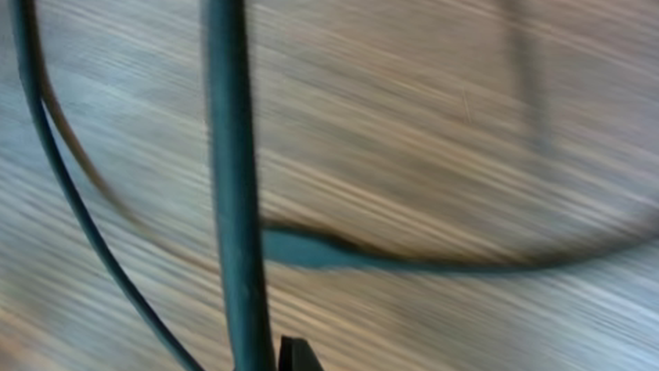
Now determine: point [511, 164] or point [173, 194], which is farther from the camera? point [173, 194]
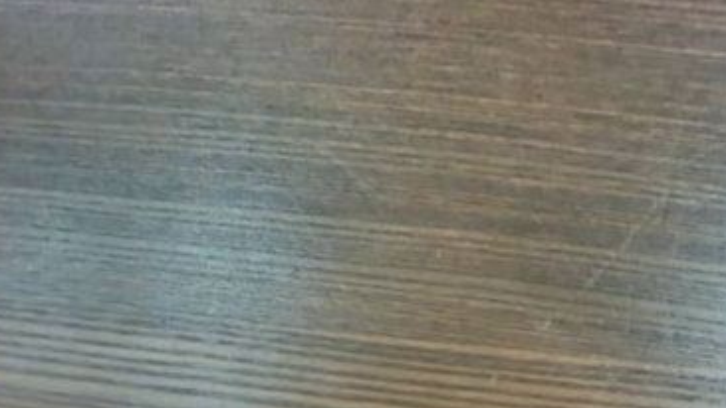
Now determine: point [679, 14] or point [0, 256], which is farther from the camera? point [0, 256]
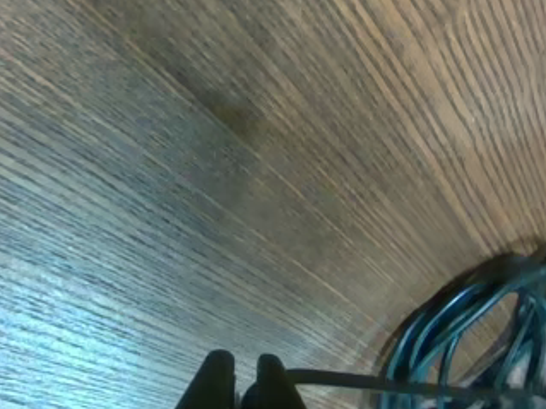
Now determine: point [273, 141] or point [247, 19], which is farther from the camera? point [273, 141]
